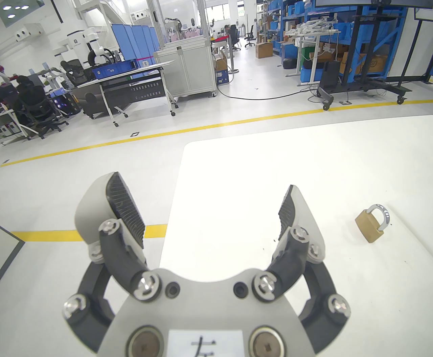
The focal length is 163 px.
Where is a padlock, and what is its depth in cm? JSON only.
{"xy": [372, 225], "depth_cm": 23.8}
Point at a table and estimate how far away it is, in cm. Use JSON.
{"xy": [237, 163], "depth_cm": 43.8}
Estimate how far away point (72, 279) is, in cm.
100.6
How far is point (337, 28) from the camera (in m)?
2.137
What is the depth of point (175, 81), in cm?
285.1
